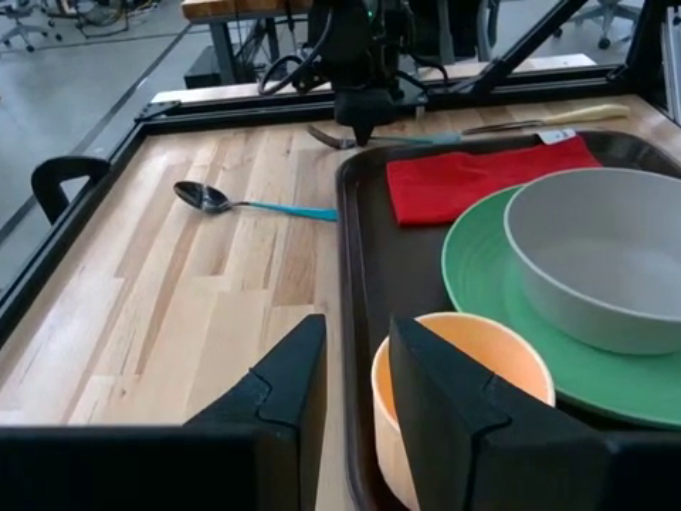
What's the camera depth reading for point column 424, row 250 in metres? 0.446
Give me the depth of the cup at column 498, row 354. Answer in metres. 0.256
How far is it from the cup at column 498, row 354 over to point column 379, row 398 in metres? 0.076
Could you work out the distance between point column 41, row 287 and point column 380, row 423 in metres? 0.392
